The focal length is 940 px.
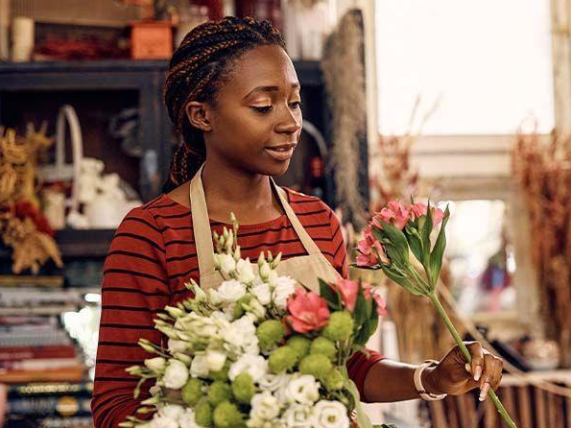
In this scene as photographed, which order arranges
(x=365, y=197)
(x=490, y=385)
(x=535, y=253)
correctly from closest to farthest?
(x=490, y=385)
(x=365, y=197)
(x=535, y=253)

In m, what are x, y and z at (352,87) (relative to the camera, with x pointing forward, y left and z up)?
(3.05, -0.22, 0.41)

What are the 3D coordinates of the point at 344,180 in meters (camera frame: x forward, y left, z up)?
(3.08, -0.20, 0.11)

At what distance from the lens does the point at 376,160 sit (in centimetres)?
393

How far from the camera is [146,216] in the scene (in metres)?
1.49

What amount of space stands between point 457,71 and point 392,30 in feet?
1.14

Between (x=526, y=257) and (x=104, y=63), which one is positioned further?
(x=526, y=257)

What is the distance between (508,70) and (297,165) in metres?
1.36

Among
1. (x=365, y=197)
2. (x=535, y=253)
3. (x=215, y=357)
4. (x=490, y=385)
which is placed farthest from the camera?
(x=535, y=253)

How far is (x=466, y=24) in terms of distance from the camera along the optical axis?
4181 mm

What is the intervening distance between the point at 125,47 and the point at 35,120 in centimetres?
43

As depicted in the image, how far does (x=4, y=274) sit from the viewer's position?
3297 mm

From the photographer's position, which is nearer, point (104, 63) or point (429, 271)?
point (429, 271)

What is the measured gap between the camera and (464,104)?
13.7 feet

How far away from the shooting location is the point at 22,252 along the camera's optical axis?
3.01m

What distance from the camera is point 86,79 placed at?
3.19 metres

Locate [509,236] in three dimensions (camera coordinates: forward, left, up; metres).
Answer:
(4.11, -0.99, -0.10)

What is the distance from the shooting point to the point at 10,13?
10.9ft

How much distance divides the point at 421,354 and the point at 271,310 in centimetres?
270

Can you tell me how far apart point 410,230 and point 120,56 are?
2189 mm

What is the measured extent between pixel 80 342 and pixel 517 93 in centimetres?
223

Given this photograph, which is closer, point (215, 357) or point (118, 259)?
point (215, 357)

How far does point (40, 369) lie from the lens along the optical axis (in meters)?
3.11
